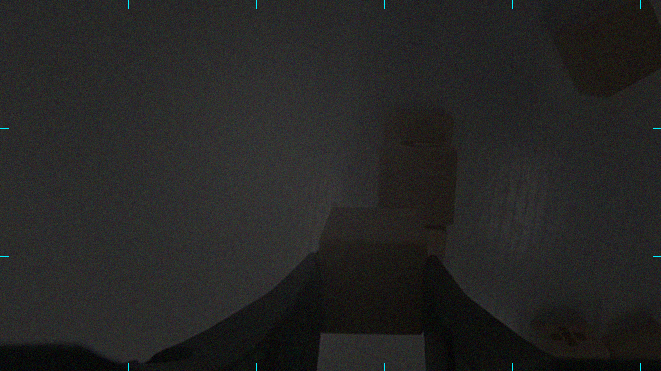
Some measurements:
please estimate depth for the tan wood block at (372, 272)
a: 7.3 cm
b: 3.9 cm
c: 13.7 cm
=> c
